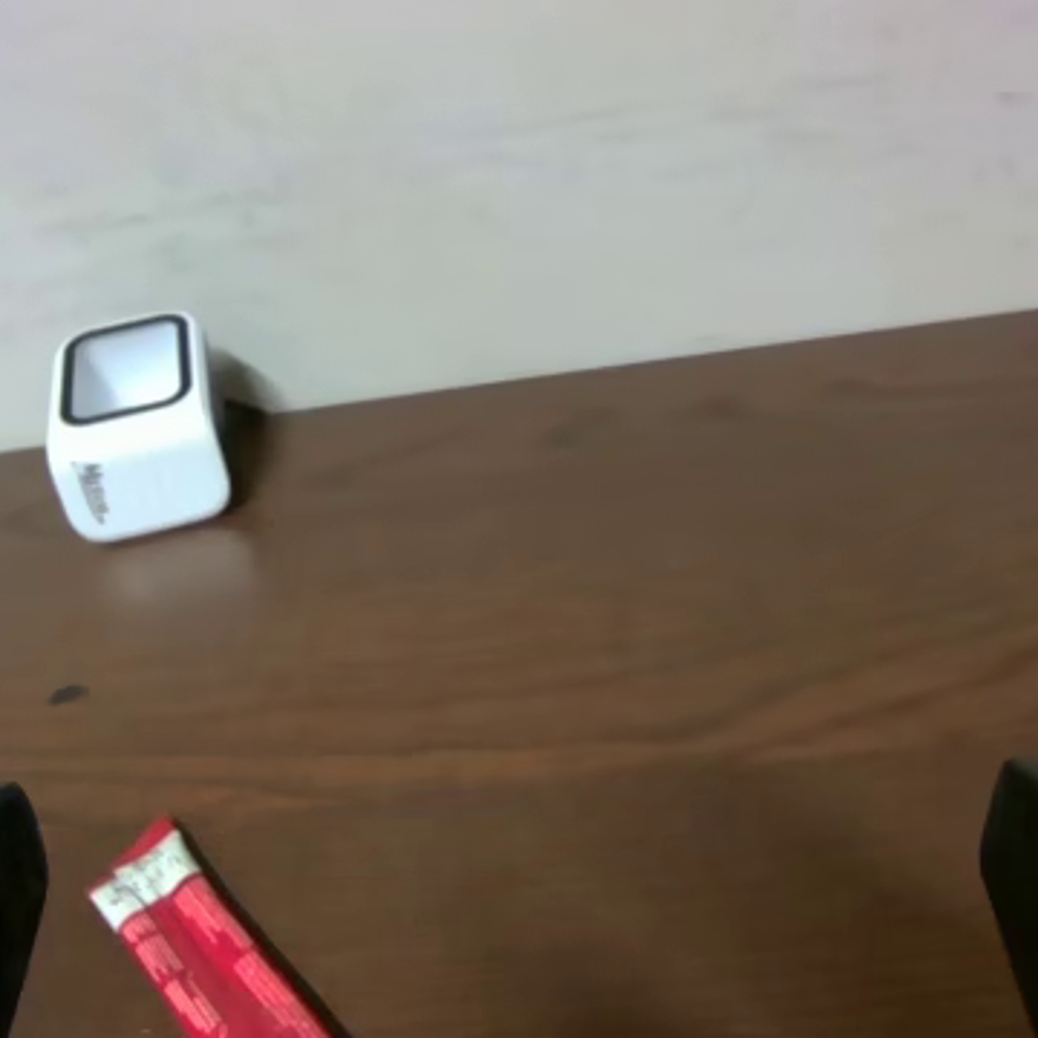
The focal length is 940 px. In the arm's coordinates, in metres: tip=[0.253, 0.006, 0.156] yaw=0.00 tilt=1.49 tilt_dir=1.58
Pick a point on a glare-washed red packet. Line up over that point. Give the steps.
Glare-washed red packet: pixel (226, 981)
Spot straight below the gripper: below the picture
Offset right in the picture ≈ -0.102 m
Offset up in the picture ≈ 0.096 m
Picture right, in the arm's axes = (cos(yaw), sin(yaw)) = (cos(0.00), sin(0.00)) = (1.000, 0.000)
Picture up, in the arm's axes = (-sin(yaw), cos(yaw)) = (0.000, 1.000)
Move = offset right * picture right + offset up * picture up = -0.102 * (1.000, 0.000) + 0.096 * (0.000, 1.000) = (-0.102, 0.096) m
New position = tip + move = (0.253, 0.006) + (-0.102, 0.096) = (0.151, 0.102) m
Length of the move = sqrt((-0.102)^2 + 0.096^2) = 0.140 m
Lined up to begin with (within 0.02 m)? 0.140 >= 0.02, so no
